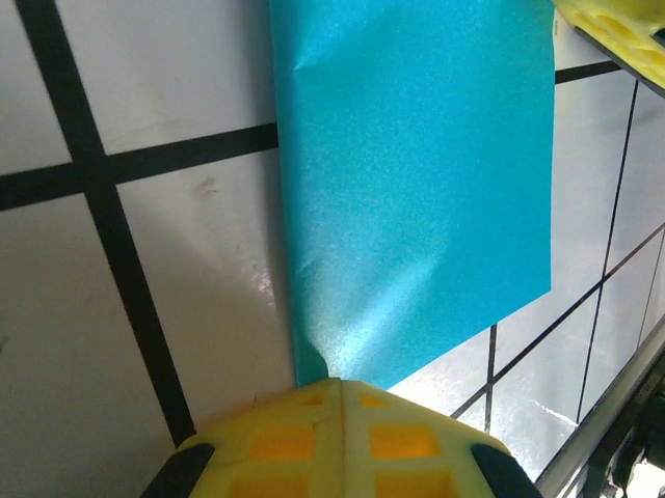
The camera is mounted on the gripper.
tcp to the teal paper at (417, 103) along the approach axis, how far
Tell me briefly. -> Approx. 0.024 m.
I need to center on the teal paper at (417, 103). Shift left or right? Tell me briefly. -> Easy: right.
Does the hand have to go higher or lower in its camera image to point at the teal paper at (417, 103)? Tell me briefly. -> The gripper should go up.
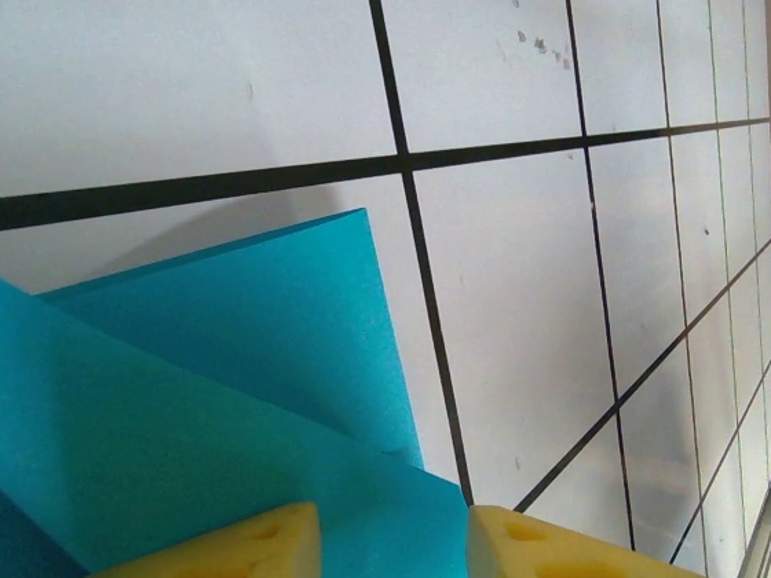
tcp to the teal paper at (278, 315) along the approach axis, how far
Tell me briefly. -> Approx. 0.014 m.
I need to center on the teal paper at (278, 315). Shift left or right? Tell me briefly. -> Easy: left.
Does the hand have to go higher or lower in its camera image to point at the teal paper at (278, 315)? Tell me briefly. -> The gripper should go up.
